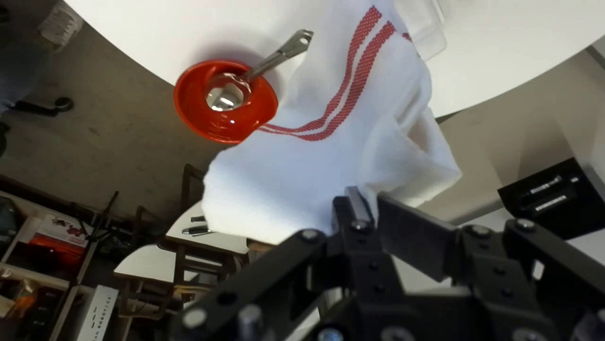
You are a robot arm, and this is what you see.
[request] Quick one: pixel [545, 254] nearer the lens than pixel [41, 69]? Answer yes or no.
[reply] yes
[request] For this image, determine the depth of pixel [42, 138]. Measure in m.
[reply] 1.75 metres
[request] Work out whether pixel [442, 313] or pixel [104, 210] is the more distant one.
[reply] pixel [104, 210]
[request] Please tell me the depth of pixel [483, 111] as seen from the camera. Measure in m.
[reply] 1.21 metres
[request] Estimate the real-world distance between pixel [42, 138] and pixel [483, 111]. Measure in m.
[reply] 2.01 metres
[request] How far back from the lens is pixel [150, 209] (m)?
[reply] 2.26 metres
[request] Distance of pixel [41, 69] relative to pixel [150, 209] (m)?
[reply] 1.16 metres
